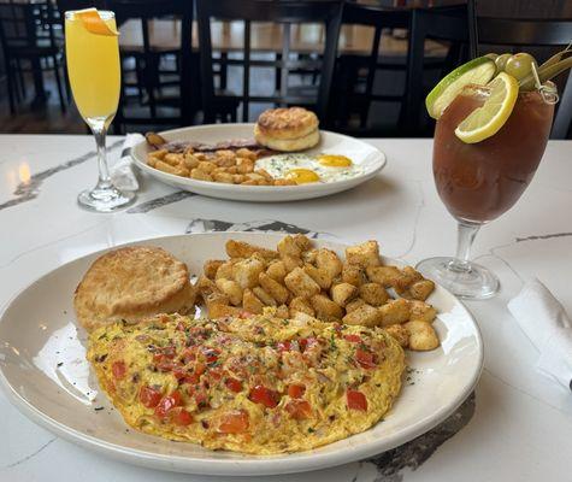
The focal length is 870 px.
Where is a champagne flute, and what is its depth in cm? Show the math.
Location: (96, 93)
Endpoints: (89, 9), (106, 211)
Size in the image = √((106 − 89)² + (211 − 9)²) = 203 px
Real size ≈ 19.6 cm
Depth = focal length × real size ÷ size in the image = 870 × 19.6 ÷ 203 = 84.0 cm
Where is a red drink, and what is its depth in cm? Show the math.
Location: (489, 158)
Endpoints: (448, 209), (538, 93)
Size in the image = √((538 − 448)² + (209 − 93)²) = 147 px
Real size ≈ 11.3 cm
Depth = focal length × real size ÷ size in the image = 870 × 11.3 ÷ 147 = 66.9 cm
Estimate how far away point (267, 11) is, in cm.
121.3
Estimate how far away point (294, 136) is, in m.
0.993
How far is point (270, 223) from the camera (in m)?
0.814
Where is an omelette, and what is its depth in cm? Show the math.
Location: (247, 378)
Endpoints: (95, 371), (399, 386)
Size in the image = √((399 − 95)² + (386 − 371)²) = 304 px
Real size ≈ 19.1 cm
Depth = focal length × real size ÷ size in the image = 870 × 19.1 ÷ 304 = 54.7 cm
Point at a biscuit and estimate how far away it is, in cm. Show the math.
Location: (133, 287)
Endpoints: (74, 299), (188, 275)
Size in the image = √((188 − 74)² + (299 − 275)²) = 116 px
Real size ≈ 8.5 cm
Depth = focal length × real size ÷ size in the image = 870 × 8.5 ÷ 116 = 63.8 cm
